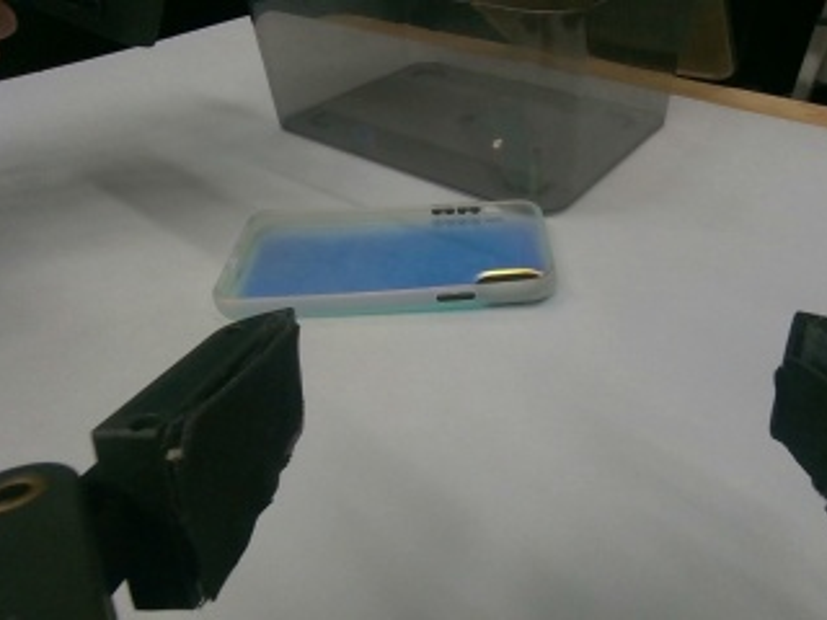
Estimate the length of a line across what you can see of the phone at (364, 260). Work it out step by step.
Real size ≈ 15.3 cm
Edges: (226, 267), (549, 251)
Apparent size = sqrt((549 - 226)^2 + (267 - 251)^2) = 323 px
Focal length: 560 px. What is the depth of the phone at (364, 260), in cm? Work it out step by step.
Distance = focal length * real size / apparent size = 560 * 15.3 / 323 = 26.5 cm
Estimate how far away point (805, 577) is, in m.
0.154
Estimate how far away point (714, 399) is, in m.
0.201
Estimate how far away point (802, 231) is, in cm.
27.9
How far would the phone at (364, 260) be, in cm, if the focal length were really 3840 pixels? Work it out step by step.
Distance = focal length * real size / apparent size = 3840 * 15.3 / 323 = 181.9 cm
